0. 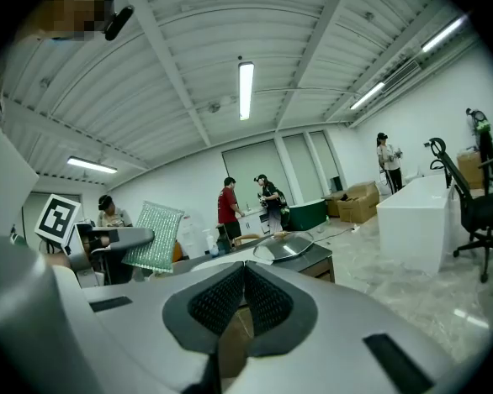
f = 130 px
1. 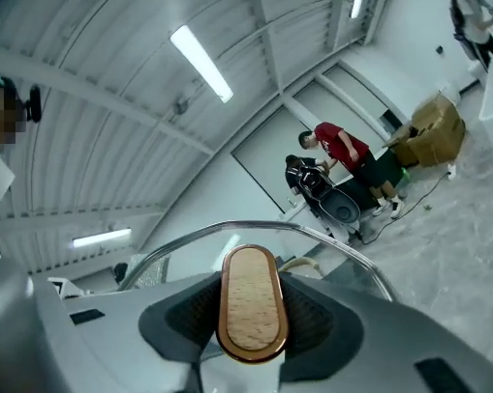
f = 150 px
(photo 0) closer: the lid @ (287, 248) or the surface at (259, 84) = The lid @ (287, 248).
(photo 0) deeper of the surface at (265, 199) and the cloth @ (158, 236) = The surface at (265, 199).
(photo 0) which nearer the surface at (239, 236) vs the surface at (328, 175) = The surface at (239, 236).
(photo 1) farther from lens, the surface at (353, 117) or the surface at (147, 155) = The surface at (353, 117).
